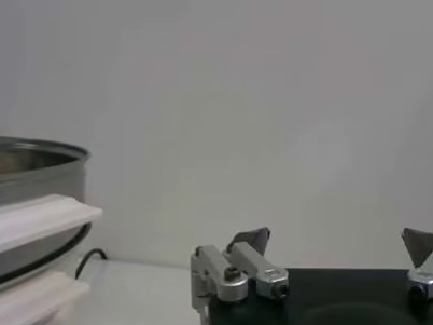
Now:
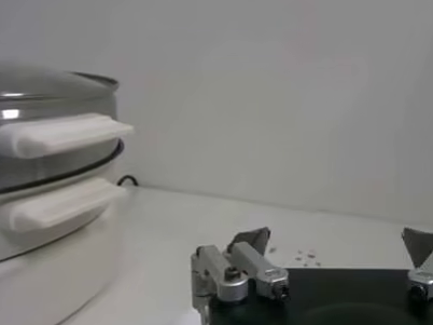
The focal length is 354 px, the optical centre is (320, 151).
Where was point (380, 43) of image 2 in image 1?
[370, 103]
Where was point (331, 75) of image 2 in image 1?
[319, 136]
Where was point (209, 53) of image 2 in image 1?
[190, 115]
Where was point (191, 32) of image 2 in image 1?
[171, 94]
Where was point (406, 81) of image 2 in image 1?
[398, 141]
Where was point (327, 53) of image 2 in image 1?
[316, 114]
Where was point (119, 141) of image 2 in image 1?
[84, 224]
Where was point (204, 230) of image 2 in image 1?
[181, 313]
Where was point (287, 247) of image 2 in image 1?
out of view
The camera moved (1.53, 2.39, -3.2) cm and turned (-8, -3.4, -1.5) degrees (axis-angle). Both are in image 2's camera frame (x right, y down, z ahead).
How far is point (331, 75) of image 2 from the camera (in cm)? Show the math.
Match in image 1: (319, 136)
Lens distortion: small
With the camera's turn undone = (319, 136) rotated by (8, 3.4, 1.5) degrees = (341, 86)
Parallax in y = 86 − 75 = 11 px
Pixels from centre = 86 − 151 = -65 px
Depth = (focal length × move down − pixels from centre × move ahead) ÷ parallax = (354 × 2.39 − (-65) × (-3.2)) ÷ 11 = (846.06 − 208) ÷ 11 = 638.06 ÷ 11 = 58.0 cm
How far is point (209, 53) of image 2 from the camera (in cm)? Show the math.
Match in image 1: (190, 115)
Lens distortion: small
With the camera's turn undone = (190, 115) rotated by (8, 3.4, 1.5) degrees = (212, 62)
Parallax in y = 62 − 53 = 9 px, too small to triangulate
Depth by eye ≈ 58.9 cm
